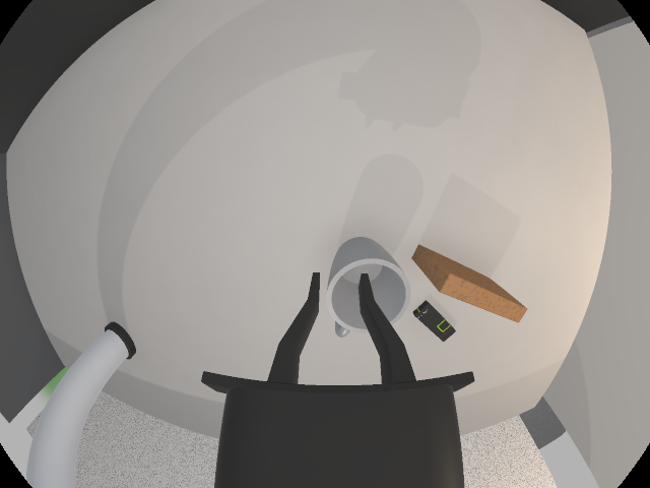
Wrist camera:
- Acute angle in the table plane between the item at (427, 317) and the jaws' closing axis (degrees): 40
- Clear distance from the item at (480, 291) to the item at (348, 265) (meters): 0.03
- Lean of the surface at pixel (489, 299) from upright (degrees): 89
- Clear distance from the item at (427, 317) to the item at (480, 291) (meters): 0.04
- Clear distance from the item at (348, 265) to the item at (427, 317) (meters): 0.07
